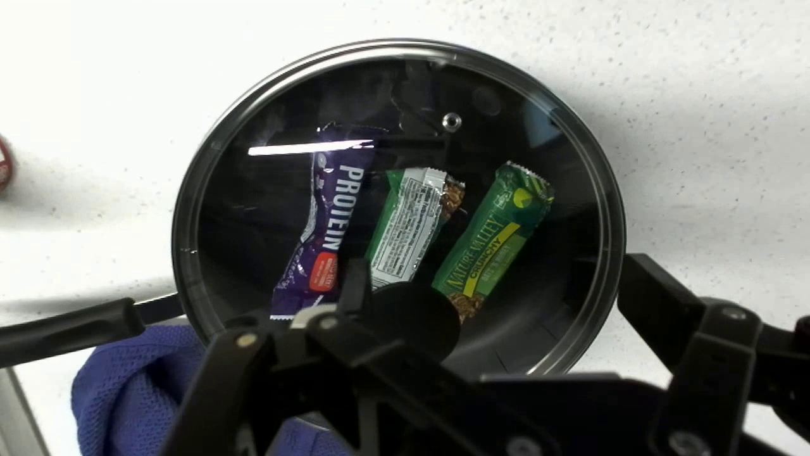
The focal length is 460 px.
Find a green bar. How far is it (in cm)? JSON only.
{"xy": [497, 235], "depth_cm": 32.0}
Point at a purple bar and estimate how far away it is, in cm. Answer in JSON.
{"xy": [324, 228], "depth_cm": 30.7}
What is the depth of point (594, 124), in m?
0.320
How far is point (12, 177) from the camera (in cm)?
32.0
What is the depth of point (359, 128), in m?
0.308
